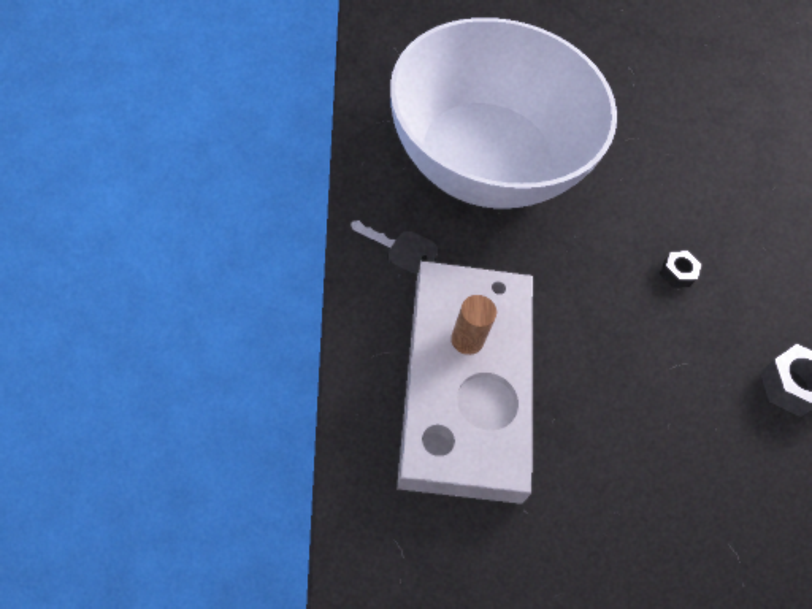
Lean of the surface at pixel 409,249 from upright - 90°
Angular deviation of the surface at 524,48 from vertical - 16°
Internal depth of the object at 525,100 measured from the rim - 0.048 m
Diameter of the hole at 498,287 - 0.008 m
